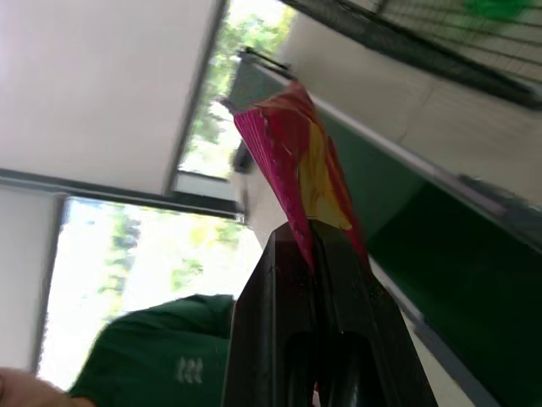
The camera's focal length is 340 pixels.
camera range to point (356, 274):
7 cm
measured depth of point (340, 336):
6 cm
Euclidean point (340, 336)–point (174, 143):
89 cm
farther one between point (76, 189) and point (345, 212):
point (76, 189)
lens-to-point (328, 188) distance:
12 cm
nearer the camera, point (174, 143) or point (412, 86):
point (412, 86)
